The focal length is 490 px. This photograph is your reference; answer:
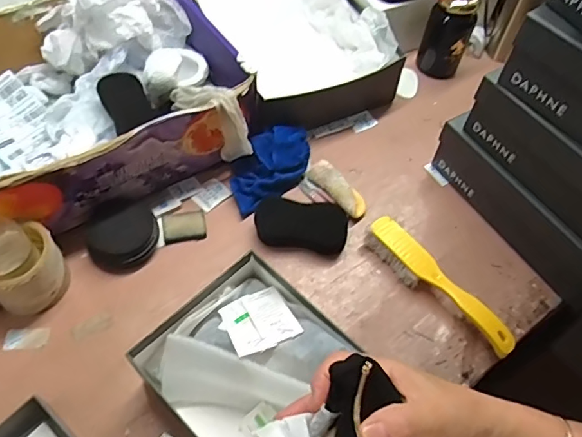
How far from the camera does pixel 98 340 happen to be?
0.595m

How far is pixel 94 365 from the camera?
579mm

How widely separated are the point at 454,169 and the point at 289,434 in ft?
1.698

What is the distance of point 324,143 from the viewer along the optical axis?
0.787 metres

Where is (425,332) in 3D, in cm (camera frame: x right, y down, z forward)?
(16.8, 14.3, 61.7)

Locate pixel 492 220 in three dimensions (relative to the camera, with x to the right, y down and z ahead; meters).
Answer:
(0.287, 0.002, 0.697)

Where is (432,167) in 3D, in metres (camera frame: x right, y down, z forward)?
(0.221, -0.079, 0.765)

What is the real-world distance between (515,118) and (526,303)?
24.0cm

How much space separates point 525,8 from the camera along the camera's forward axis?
0.816m

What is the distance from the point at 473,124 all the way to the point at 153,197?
0.455 metres

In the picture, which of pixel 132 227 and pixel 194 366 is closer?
pixel 194 366

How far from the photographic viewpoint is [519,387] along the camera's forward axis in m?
1.029

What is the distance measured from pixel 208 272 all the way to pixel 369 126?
36.6 centimetres

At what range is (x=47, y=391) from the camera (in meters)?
0.564

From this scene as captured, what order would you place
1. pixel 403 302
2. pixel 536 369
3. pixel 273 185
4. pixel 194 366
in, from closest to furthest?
pixel 194 366 → pixel 403 302 → pixel 273 185 → pixel 536 369

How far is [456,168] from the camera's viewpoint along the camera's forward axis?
0.723 m

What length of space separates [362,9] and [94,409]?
71.5 centimetres

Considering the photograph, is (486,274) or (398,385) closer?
(398,385)

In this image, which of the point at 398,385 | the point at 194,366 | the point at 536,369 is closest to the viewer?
the point at 398,385

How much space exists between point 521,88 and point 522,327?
11.59 inches

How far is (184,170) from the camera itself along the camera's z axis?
2.330 feet

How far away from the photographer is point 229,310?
559mm

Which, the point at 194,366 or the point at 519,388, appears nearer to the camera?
the point at 194,366
